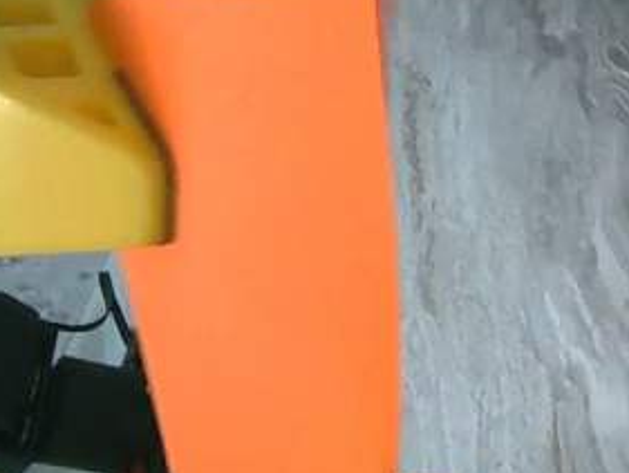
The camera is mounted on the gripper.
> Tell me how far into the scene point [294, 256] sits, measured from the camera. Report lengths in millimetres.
around 129 mm
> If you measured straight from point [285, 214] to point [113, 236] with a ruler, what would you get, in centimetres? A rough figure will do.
around 3 cm
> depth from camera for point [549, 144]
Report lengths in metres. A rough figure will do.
around 0.27 m
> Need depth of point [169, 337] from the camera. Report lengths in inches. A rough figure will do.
around 6 in
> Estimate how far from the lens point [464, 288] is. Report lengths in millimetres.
around 293 mm
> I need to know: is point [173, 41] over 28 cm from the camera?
no
